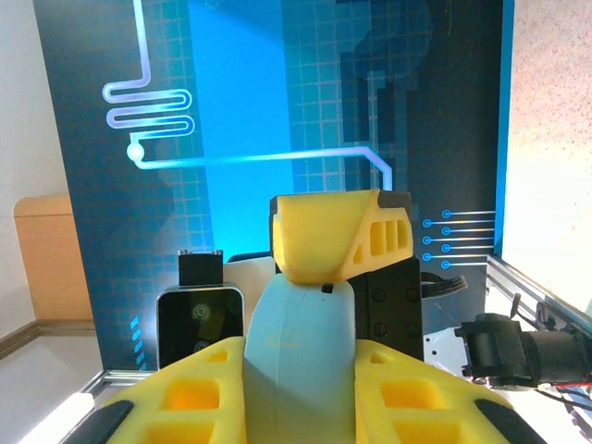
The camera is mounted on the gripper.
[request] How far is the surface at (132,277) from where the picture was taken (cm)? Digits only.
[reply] 87.1
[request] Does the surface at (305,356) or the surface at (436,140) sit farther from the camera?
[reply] surface at (436,140)
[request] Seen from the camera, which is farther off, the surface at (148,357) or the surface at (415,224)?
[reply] surface at (148,357)
